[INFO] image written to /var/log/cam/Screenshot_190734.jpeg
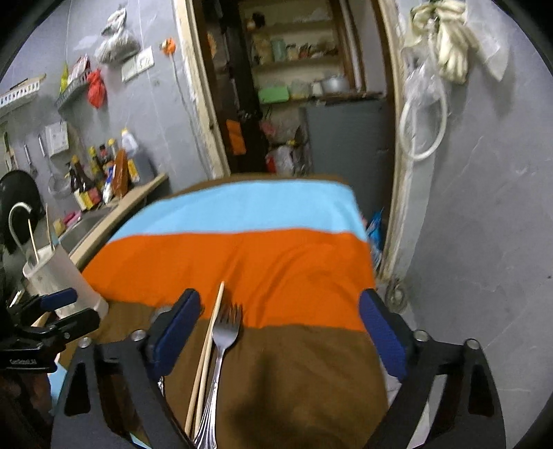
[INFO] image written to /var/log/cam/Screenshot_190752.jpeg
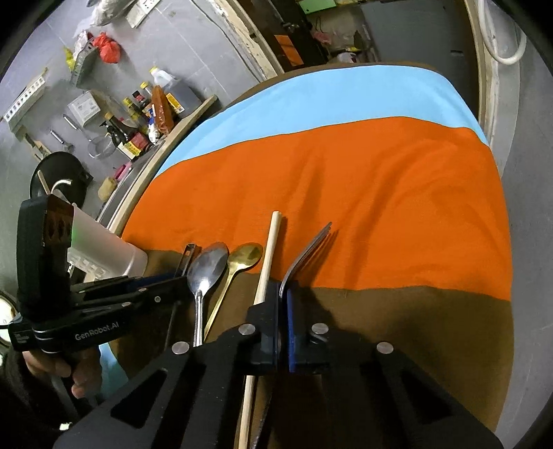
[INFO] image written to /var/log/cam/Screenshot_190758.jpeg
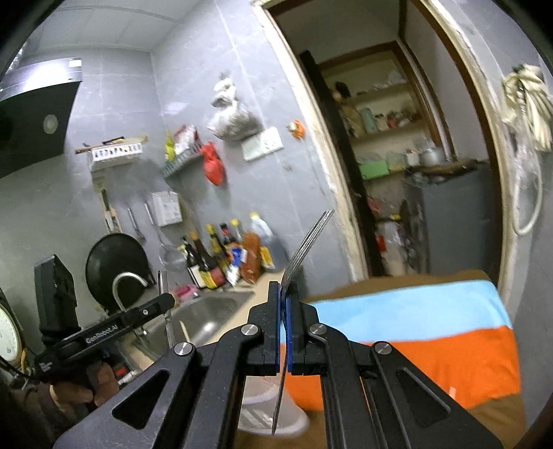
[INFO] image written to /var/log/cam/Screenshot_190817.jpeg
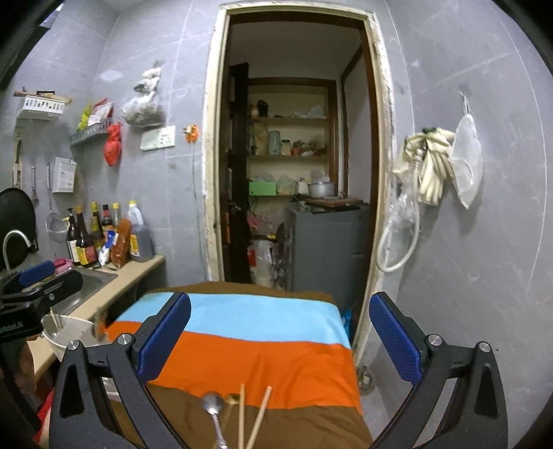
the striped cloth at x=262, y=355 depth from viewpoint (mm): 351
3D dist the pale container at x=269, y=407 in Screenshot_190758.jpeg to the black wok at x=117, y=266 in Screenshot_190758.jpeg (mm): 772
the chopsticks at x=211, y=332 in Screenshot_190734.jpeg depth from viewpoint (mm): 187
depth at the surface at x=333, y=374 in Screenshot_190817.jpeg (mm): 310
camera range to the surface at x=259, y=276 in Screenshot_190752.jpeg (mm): 139
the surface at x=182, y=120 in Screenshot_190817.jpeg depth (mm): 698
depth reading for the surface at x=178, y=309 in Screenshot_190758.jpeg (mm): 791
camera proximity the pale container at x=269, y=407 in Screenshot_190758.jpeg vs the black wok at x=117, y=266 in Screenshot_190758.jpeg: pale container
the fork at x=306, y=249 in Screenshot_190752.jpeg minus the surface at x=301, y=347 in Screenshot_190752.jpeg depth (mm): 56
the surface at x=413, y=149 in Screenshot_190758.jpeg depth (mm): 1578
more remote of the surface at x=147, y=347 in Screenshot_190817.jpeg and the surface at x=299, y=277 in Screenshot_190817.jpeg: surface at x=299, y=277 in Screenshot_190817.jpeg
